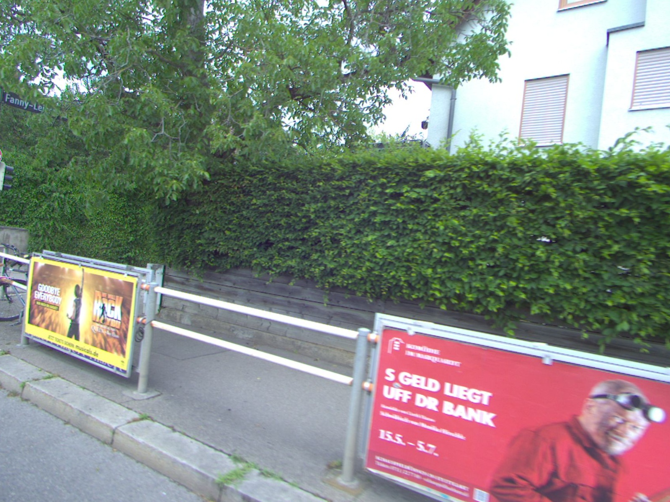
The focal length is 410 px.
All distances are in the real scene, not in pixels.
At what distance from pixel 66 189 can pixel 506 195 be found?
15.2m

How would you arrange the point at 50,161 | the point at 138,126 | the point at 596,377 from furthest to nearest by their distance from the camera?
the point at 50,161
the point at 138,126
the point at 596,377

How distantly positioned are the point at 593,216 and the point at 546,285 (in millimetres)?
750

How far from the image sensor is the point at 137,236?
54.8 ft

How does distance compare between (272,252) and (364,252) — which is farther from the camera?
(272,252)

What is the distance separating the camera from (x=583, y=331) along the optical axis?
4370mm

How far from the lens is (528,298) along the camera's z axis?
13.9 ft

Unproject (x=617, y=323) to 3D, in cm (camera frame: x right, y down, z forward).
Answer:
(264, 66, 396)

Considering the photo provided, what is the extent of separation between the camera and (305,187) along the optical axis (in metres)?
5.53

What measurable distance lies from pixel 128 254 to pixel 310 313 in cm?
1322

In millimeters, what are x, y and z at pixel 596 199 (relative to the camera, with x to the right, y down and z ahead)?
(2503, -474, 4101)

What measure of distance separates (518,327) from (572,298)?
0.67 m

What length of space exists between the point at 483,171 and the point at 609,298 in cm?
169

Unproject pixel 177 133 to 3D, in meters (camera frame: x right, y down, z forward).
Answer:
(-2.18, -1.56, 5.67)

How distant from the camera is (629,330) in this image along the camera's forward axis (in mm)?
3825

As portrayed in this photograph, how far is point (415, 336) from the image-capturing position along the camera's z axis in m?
5.12

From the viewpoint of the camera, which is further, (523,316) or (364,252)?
(364,252)

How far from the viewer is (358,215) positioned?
5278mm

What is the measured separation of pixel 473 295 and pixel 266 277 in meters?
3.00

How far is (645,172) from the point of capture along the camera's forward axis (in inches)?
156

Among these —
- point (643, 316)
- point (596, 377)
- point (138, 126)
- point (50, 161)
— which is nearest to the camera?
point (643, 316)

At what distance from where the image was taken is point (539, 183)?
433 cm

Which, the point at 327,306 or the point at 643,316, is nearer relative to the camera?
the point at 643,316
